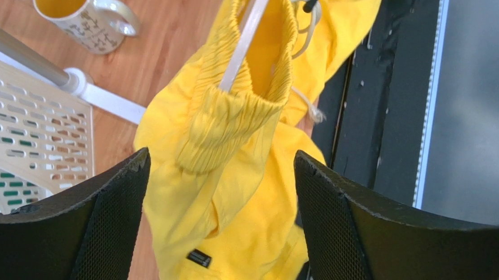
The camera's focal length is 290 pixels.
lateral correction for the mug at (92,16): Left
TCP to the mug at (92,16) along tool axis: 12 inches
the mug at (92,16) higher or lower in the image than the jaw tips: Higher
